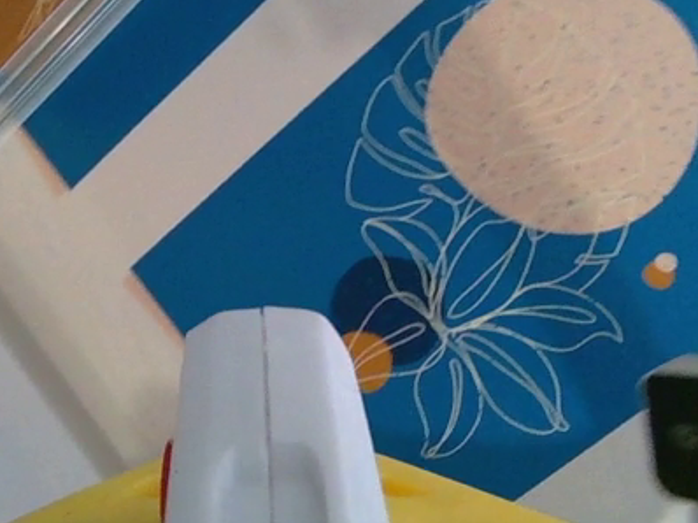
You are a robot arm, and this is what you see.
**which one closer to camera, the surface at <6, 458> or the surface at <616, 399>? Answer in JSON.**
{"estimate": "surface at <6, 458>"}

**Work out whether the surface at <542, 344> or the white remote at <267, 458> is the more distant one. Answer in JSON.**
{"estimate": "surface at <542, 344>"}

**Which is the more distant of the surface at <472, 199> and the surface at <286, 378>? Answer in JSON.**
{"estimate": "surface at <472, 199>"}

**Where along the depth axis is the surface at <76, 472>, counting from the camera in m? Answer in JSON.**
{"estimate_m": 0.631}

